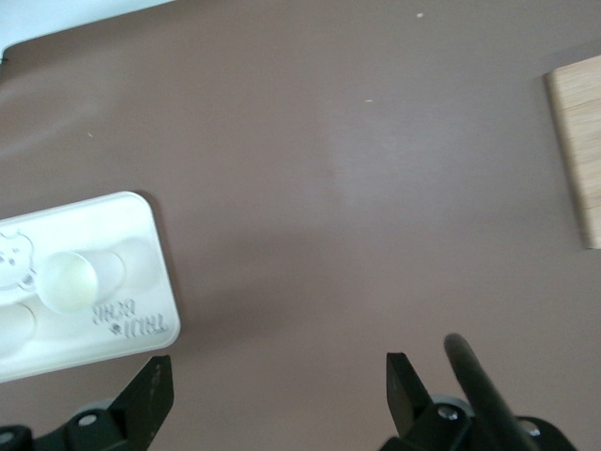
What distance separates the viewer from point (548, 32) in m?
0.462

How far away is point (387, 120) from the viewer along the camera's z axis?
47.8cm

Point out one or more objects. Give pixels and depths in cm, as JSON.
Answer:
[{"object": "tray", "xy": [122, 225], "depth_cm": 50.0}]

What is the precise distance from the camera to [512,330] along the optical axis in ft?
1.604

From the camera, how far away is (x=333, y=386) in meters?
0.505

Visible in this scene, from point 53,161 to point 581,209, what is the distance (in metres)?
0.712

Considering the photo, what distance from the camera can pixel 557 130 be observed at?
0.469 m

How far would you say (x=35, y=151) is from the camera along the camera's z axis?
0.501 m

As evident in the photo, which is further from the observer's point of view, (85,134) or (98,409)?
(85,134)

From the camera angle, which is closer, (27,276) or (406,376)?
(406,376)

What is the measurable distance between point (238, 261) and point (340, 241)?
14.1cm

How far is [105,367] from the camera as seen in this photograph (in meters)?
0.519

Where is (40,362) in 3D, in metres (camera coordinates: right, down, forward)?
(-0.378, 0.195, 0.520)

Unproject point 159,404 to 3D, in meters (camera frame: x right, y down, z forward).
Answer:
(-0.054, 0.067, 0.136)

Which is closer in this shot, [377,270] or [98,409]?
[98,409]

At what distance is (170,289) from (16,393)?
0.283 metres

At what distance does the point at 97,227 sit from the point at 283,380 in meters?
0.335

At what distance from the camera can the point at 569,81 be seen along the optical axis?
450 millimetres
